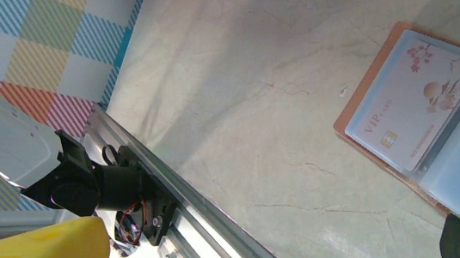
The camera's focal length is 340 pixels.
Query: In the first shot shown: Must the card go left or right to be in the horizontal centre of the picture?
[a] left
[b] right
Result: [a] left
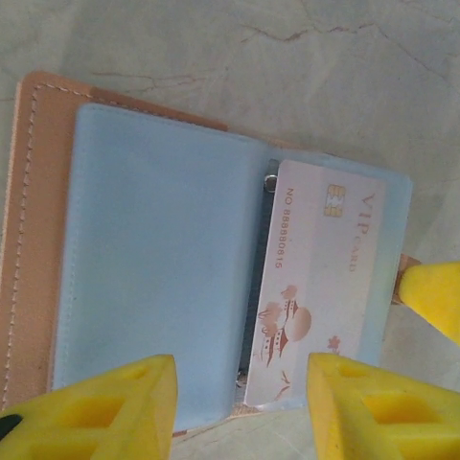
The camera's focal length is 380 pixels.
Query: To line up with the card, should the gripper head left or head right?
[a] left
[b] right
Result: [b] right
